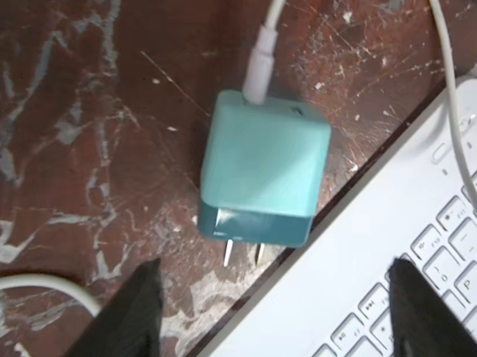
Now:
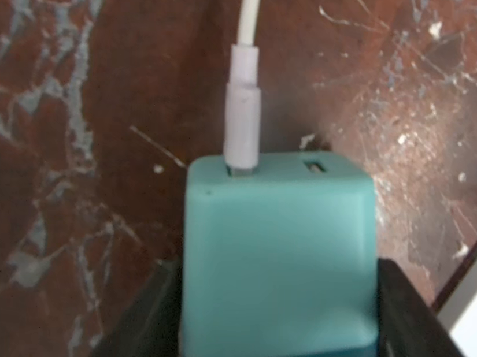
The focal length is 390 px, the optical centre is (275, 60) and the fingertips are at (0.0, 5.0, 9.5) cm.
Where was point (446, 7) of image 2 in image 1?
[355, 2]
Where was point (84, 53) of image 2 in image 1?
[117, 1]
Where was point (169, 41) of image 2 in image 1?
[171, 1]
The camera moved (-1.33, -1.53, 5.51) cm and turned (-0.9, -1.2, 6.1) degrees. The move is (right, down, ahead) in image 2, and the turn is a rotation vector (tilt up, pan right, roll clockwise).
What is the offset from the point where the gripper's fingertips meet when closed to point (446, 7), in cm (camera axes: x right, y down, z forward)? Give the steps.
Same point in image 1: (355, 2)
Lens distortion: small
With the camera's turn undone = (355, 2) rotated by (0.9, 1.2, -6.1) degrees = (357, -13)
Parallax in x = 357 - 446 = -89 px
Pixels from centre = 357 - 275 = 82 px
Depth = (focal length · move right - pixels from centre · move ahead) / parallax = (390 · (-1.33) - 82 · 5.51) / (-89) = (-518.7 - 451.82) / (-89) = -970.52 / (-89) = 10.9 cm
Right of the camera = (x - centre x) · depth / focal length = (446 - 275) · 10.9 / 390 = 4.8 cm
Down from the camera = (y - centre y) · depth / focal length = (7 - 60) · 10.9 / 390 = -1.5 cm
Offset = (right, down, depth) - fingertips = (4.8, -1.5, 10.9) - (0.0, 5.0, 9.5) = (4.8, -6.5, 1.4) cm
Is that point where the fingertips would close? no
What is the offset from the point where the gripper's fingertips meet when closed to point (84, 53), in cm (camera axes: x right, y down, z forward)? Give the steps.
Same point in image 1: (117, 1)
Lens distortion: small, but non-square pixels can throw off triangulation
Depth ≈ 9.2 cm
Right of the camera = (x - centre x) · depth / focal length = (84 - 275) · 9.2 / 390 = -4.5 cm
Down from the camera = (y - centre y) · depth / focal length = (53 - 60) · 9.2 / 390 = -0.2 cm
Offset = (right, down, depth) - fingertips = (-4.5, -0.2, 9.2) - (0.0, 5.0, 9.5) = (-4.5, -5.2, -0.3) cm
Is that point where the fingertips would close? no
